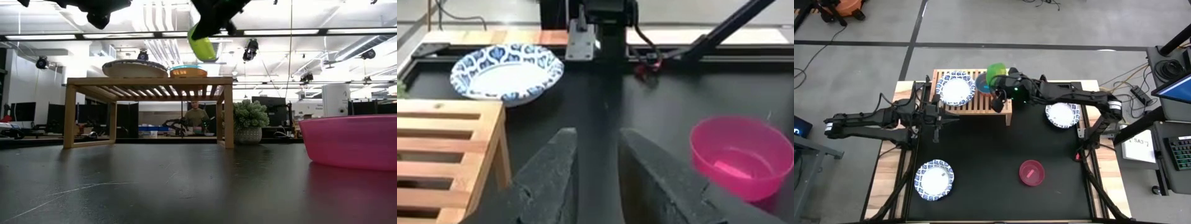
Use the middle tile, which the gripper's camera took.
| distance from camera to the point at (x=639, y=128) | 611 millimetres. |
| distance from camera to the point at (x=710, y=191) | 74 millimetres. |
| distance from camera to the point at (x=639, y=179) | 86 millimetres. |
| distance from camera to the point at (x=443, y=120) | 343 millimetres. |
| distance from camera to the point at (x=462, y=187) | 281 millimetres. |
